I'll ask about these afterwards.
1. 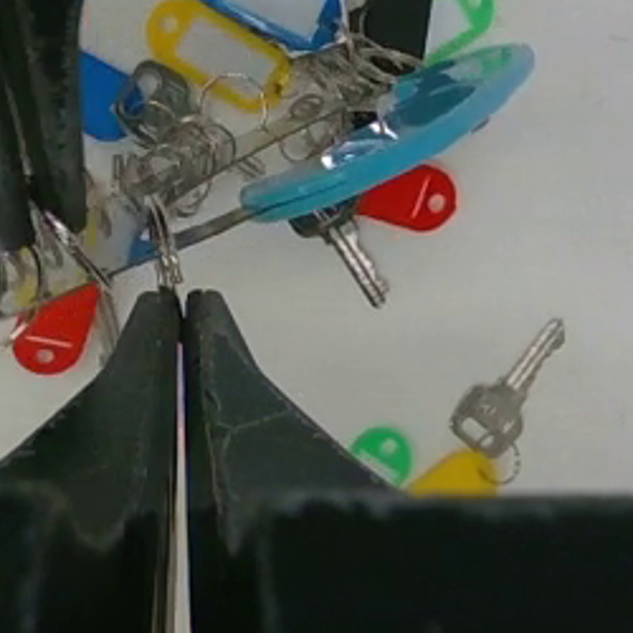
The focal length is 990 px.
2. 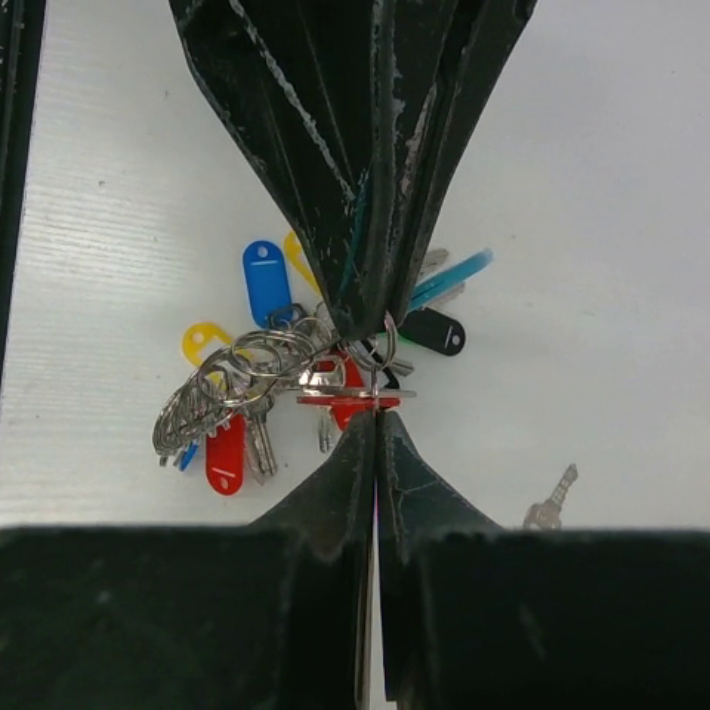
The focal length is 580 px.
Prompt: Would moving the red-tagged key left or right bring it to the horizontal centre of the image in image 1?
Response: left

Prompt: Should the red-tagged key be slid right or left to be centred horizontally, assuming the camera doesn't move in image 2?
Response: right

